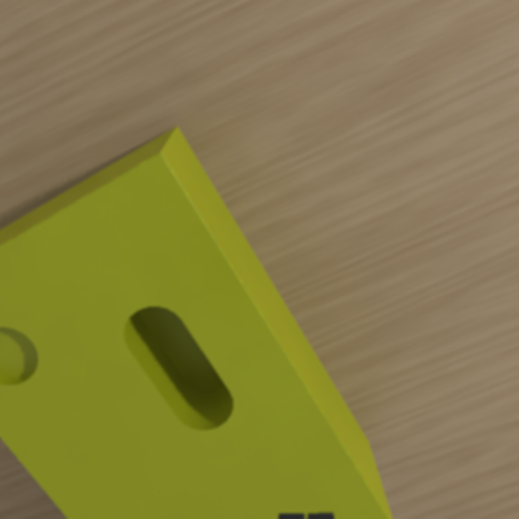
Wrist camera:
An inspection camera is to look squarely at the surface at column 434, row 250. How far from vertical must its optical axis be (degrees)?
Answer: 0°
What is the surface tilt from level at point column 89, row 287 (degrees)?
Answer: 0°
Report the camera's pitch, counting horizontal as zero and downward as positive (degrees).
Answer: 70°
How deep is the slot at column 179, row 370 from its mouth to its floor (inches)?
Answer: 1 inch
